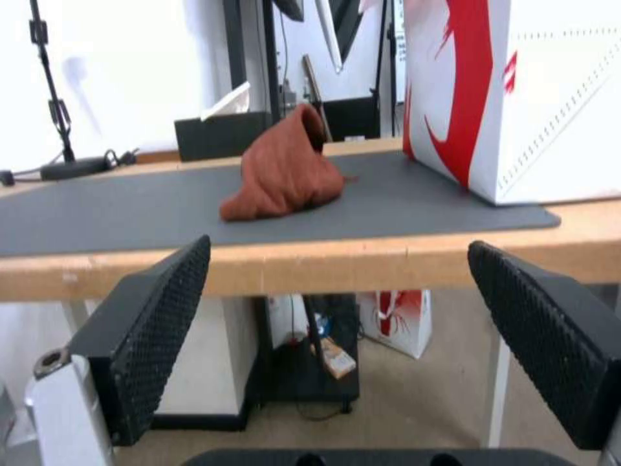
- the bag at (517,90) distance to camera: 24.1 centimetres
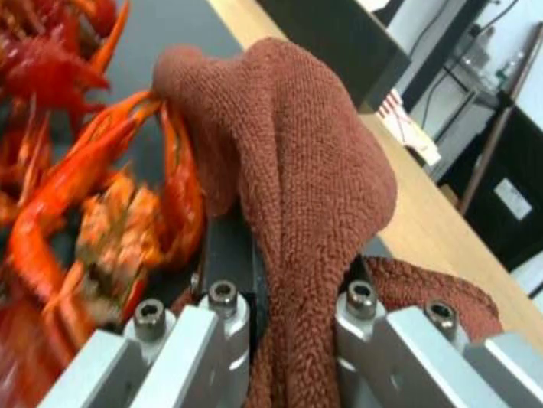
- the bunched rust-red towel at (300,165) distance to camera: 11.7 centimetres
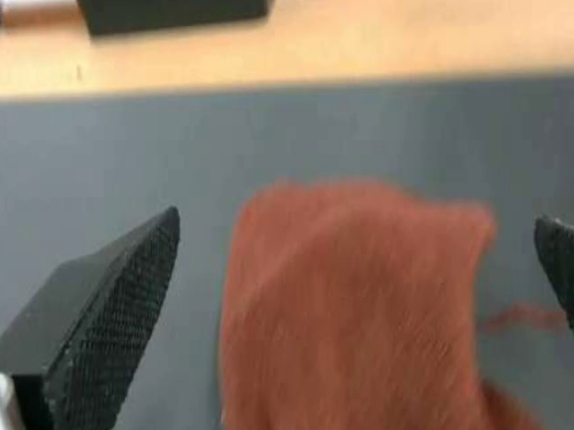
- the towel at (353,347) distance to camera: 13.9 centimetres
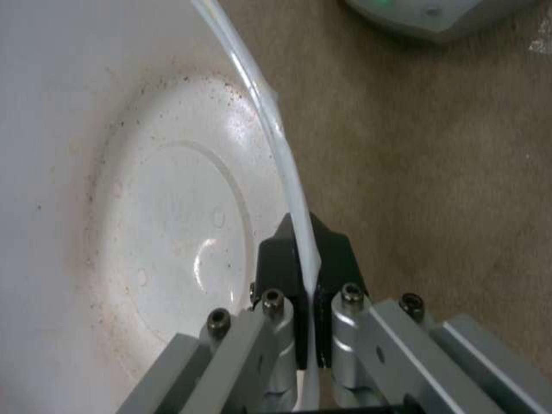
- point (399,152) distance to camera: 68.3 centimetres
